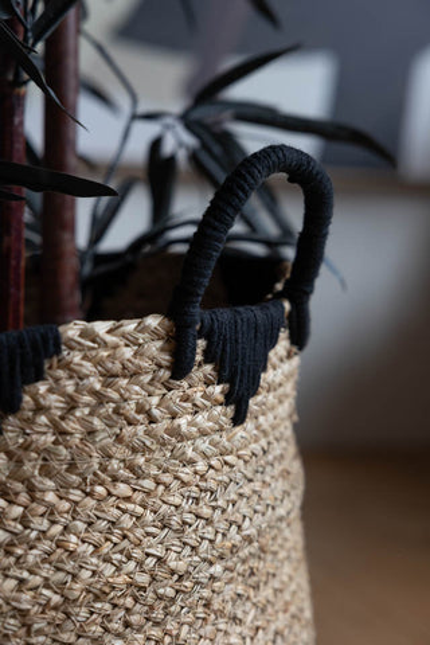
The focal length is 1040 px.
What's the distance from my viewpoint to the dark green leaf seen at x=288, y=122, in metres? about 0.643 m
